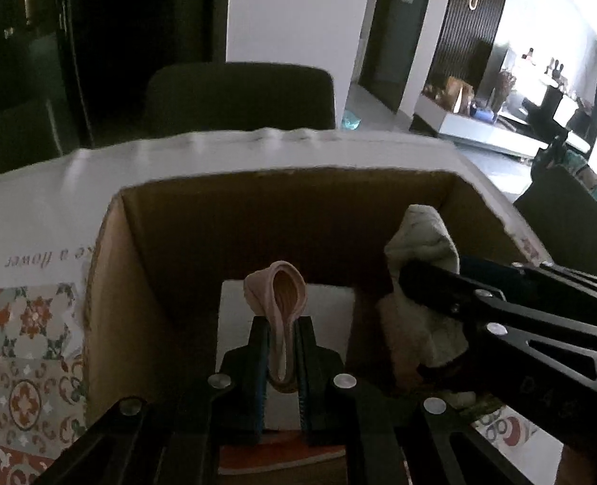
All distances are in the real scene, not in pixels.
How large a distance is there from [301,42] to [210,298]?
125.7 centimetres

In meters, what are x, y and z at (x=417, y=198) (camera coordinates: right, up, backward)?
(0.087, 0.032, -0.201)

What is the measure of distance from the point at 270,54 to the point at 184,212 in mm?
1228

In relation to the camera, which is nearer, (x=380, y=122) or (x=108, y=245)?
(x=108, y=245)

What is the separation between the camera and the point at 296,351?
3.82 inches

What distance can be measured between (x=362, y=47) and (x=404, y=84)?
870 millimetres

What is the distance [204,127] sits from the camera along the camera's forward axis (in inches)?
19.30

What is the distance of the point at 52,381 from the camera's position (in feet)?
0.582

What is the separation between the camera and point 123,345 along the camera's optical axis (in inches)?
4.42

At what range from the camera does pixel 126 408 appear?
0.058 m

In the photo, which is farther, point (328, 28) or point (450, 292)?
point (328, 28)

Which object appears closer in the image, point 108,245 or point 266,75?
point 108,245

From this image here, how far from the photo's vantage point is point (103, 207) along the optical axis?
329 millimetres

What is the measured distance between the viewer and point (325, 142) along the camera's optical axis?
0.504 metres

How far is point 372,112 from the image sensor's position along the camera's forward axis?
259.9 cm

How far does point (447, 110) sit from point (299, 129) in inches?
79.79

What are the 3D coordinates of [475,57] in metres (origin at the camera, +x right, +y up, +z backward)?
(1.663, 1.714, -1.934)

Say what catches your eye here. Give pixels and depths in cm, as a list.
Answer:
- pink sock (280,303): 13.3 cm
